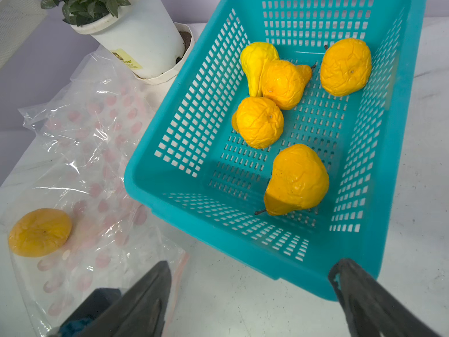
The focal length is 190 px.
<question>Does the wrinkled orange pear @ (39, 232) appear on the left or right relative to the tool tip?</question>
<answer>Left.</answer>
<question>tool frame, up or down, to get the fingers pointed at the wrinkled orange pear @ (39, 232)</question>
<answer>Down.</answer>
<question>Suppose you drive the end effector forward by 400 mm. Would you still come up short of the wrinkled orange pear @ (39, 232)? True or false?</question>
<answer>False.</answer>
